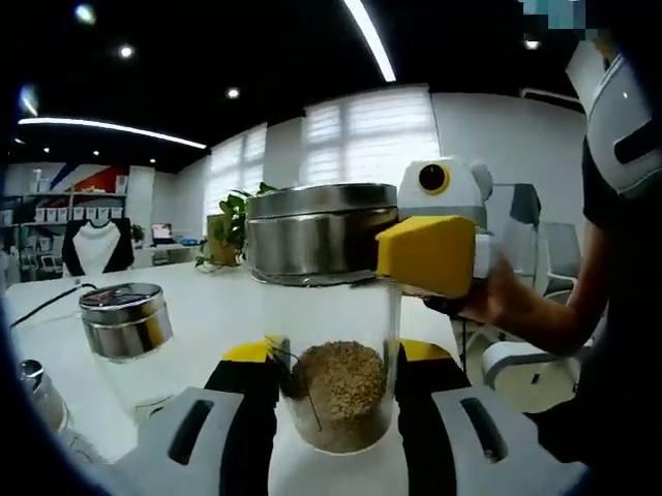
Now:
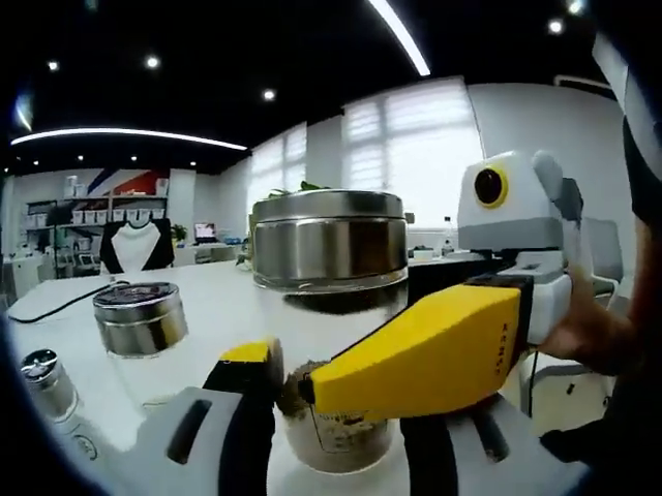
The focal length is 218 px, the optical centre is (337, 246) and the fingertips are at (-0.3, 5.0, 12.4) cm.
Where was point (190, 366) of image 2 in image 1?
[179, 366]
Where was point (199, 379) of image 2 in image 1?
[191, 379]
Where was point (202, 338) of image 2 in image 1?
[186, 338]
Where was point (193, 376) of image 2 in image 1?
[183, 376]
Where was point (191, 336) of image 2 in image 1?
[176, 336]
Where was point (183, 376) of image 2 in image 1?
[173, 377]
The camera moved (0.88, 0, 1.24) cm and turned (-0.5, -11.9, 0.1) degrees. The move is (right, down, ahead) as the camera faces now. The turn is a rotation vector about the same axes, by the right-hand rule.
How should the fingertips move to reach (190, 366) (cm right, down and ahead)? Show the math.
In image 1: (179, 366)
Lens distortion: too large to triangulate
Estimated depth ~ 18.2 cm
Right of the camera ~ -17.2 cm
Down from the camera ~ 14.1 cm
Offset = (right, down, depth) - fingertips = (-17.2, 14.1, 18.2) - (-0.3, 5.0, 12.4) = (-16.9, 9.1, 5.8) cm
Between the fingers? no
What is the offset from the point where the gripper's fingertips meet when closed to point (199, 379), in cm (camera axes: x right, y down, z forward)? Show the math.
In image 1: (191, 379)
Lens distortion: too large to triangulate
Estimated depth ~ 16.2 cm
Right of the camera ~ -14.6 cm
Down from the camera ~ 14.1 cm
Offset = (right, down, depth) - fingertips = (-14.6, 14.1, 16.2) - (-0.3, 5.0, 12.4) = (-14.3, 9.1, 3.8) cm
Between the fingers? no
